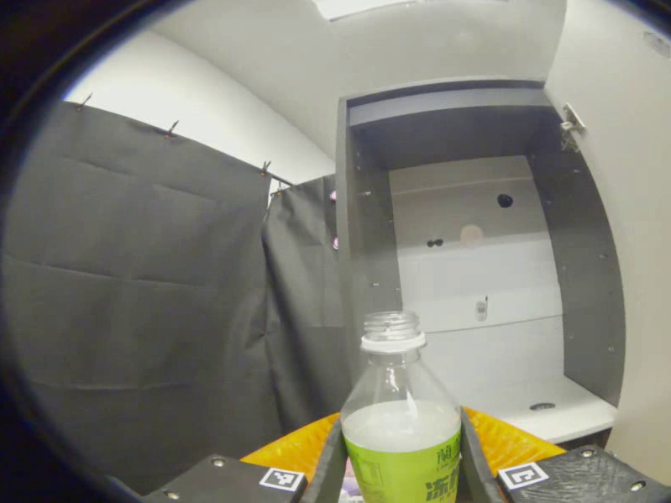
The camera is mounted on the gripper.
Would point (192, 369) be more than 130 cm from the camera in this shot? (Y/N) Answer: N
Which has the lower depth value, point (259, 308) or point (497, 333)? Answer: Point (497, 333)
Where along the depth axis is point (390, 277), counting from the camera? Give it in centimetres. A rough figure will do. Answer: 53 cm
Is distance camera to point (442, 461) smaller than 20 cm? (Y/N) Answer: Y
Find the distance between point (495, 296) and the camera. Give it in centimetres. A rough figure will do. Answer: 52 cm
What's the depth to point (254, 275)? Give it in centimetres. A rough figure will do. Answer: 120 cm
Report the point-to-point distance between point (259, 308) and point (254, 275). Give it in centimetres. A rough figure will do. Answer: 17 cm
